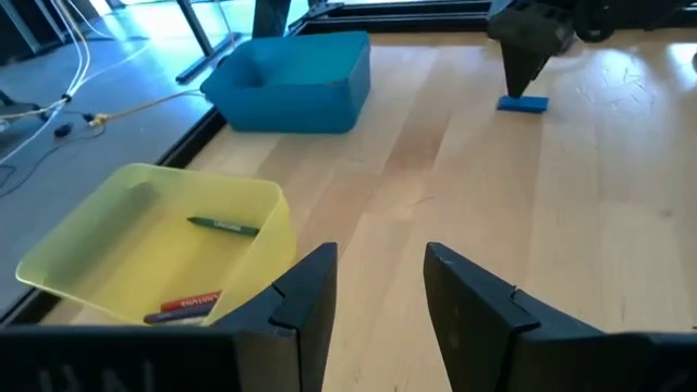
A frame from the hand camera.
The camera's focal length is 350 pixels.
In terms of depth, which comes first from the camera: the spot at pixel (450, 75) or the spot at pixel (462, 221)?
Answer: It looks like the spot at pixel (462, 221) is nearer.
How much extra depth does the spot at pixel (346, 310) have over the spot at pixel (274, 315)? [cm]
Answer: Approximately 20.5 centimeters.
Is the spot at pixel (184, 308) further back in the scene than the spot at pixel (307, 228)? Write 1 for yes and 0 for no.
Answer: 0
Give an estimate of the distance between the spot at pixel (346, 310) and the spot at pixel (381, 94). [cm]
Answer: It comes to 29.5 centimeters.
Depth reading at the spot at pixel (381, 94)? [cm]
Answer: Close to 45.8 centimeters.
what is distance between the spot at pixel (274, 315) and the spot at pixel (450, 75)
[cm]
Answer: I get 45.6 centimeters.
